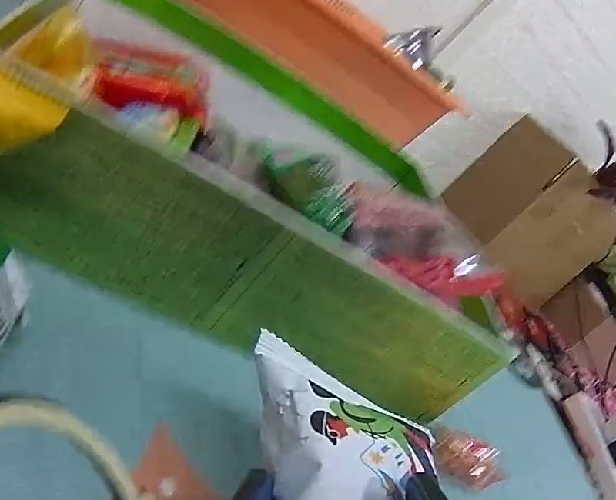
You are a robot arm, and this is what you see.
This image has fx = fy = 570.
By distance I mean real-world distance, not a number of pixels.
Between the spot at pixel (403, 348) and the spot at pixel (405, 324), how far is it?
0.6 inches
distance camera the spot at pixel (405, 324)
9.4 inches
Which has the larger distance to the camera, the spot at pixel (183, 288) or the spot at pixel (209, 495)?
the spot at pixel (183, 288)
How much extra distance from the camera does the spot at pixel (442, 176) have compared with the spot at pixel (403, 348)?
26.6 inches
From the camera's point of view, is the spot at pixel (175, 232) more than 10 inches away? (yes/no)
no
Estimate how far from the lens the spot at pixel (24, 380) is.
6.4 inches
Between the spot at pixel (442, 176) and the spot at pixel (24, 380), how far is it?
33.0 inches
